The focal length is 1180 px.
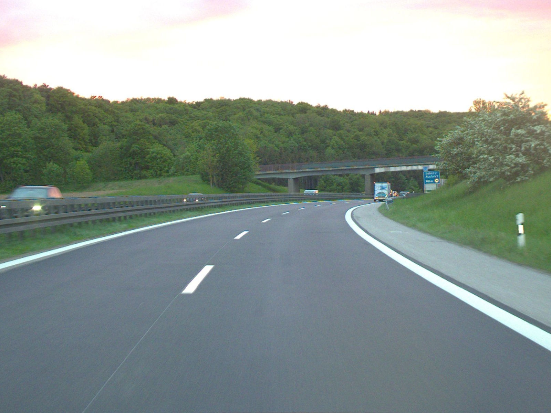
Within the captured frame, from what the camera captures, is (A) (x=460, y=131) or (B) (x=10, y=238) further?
(A) (x=460, y=131)

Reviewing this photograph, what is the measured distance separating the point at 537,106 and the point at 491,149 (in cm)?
303

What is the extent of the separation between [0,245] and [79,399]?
18451 mm

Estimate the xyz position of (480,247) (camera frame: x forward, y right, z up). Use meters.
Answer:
(28.60, 4.98, -1.00)

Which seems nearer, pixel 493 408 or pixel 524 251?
pixel 493 408

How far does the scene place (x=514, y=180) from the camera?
5915cm

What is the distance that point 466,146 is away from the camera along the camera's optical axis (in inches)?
2617

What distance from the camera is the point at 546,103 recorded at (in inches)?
2235

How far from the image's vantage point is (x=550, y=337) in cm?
1186

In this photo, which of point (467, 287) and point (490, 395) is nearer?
point (490, 395)

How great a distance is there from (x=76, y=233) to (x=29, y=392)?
24.6 meters

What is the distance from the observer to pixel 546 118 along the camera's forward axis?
57312mm

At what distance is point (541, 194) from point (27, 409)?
133 ft

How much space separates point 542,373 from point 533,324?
3465 mm

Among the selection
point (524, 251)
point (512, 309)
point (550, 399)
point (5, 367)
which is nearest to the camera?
point (550, 399)

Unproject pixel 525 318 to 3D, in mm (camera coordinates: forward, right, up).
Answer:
(13520, 2867, -1280)

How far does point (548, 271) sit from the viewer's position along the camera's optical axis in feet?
67.5

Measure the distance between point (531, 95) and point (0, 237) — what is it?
35567 mm

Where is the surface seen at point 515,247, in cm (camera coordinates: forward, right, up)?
(2591, 528, -90)

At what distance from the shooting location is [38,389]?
346 inches

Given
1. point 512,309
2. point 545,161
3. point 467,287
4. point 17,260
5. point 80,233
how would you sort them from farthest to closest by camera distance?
point 545,161 → point 80,233 → point 17,260 → point 467,287 → point 512,309

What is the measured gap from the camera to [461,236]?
33.5 meters

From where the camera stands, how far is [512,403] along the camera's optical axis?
827 centimetres
